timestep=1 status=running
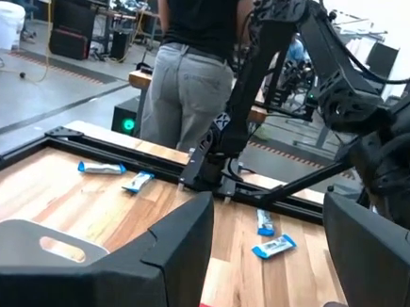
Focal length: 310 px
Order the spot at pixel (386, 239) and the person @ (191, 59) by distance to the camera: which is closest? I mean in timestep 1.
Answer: spot at pixel (386, 239)
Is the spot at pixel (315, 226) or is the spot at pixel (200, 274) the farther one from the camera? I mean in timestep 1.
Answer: spot at pixel (315, 226)
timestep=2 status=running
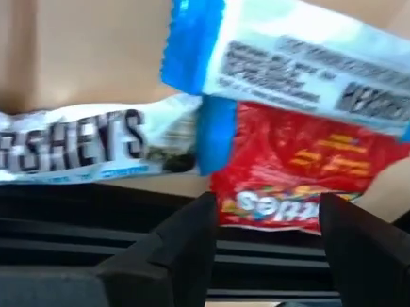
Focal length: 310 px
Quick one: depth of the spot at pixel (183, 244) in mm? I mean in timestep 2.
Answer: 69
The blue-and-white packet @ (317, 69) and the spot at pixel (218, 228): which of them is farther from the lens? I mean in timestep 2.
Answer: spot at pixel (218, 228)
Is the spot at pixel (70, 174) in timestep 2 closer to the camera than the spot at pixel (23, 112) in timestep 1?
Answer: yes
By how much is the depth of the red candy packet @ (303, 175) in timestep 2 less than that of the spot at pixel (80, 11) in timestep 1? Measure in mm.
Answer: 4993
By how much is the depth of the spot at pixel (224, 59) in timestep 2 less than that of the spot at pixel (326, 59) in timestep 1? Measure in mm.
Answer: 328
